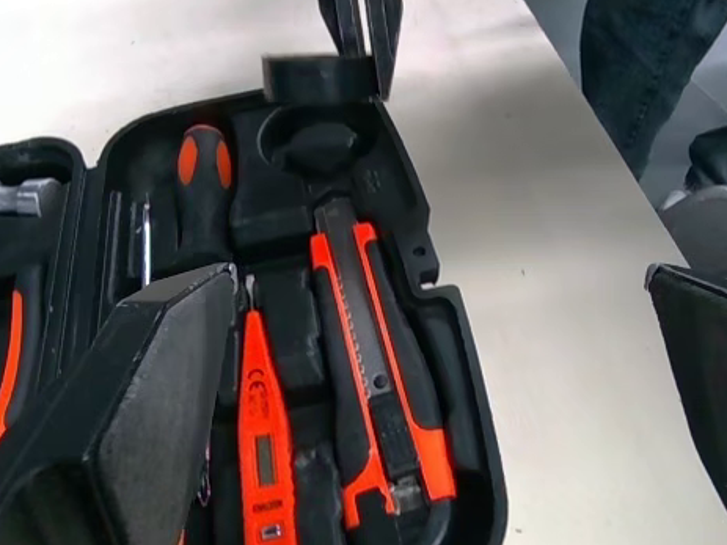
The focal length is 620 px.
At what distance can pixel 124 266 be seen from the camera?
0.26 meters

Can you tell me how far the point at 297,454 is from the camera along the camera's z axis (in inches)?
8.25

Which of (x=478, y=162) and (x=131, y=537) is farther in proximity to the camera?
(x=478, y=162)

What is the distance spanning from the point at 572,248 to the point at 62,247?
214 mm

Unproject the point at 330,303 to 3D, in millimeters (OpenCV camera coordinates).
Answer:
(-12, 12, 238)

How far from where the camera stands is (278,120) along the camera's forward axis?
30.4 cm

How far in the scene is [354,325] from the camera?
230 mm

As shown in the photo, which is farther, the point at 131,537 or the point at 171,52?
the point at 171,52

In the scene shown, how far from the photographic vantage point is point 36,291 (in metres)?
0.25

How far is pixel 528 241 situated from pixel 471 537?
0.424 ft

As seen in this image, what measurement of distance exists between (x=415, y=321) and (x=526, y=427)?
55 millimetres

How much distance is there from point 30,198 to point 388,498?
0.696 feet

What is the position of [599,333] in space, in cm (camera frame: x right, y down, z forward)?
(9.1, 2.4, 23.7)

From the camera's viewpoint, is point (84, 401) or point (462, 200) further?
point (462, 200)

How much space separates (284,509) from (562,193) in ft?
0.60

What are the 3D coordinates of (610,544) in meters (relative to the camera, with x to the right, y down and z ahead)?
(0.078, 0.086, 0.194)

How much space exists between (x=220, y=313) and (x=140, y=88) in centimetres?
30.3

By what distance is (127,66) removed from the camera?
0.38m

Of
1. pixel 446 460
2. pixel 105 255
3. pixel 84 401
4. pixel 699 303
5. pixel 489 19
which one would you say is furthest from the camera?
pixel 489 19

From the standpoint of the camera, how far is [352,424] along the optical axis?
0.21m

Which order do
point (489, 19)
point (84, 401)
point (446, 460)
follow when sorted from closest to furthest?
point (84, 401)
point (446, 460)
point (489, 19)

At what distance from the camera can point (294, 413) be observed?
220mm

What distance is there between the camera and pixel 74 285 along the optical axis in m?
0.25
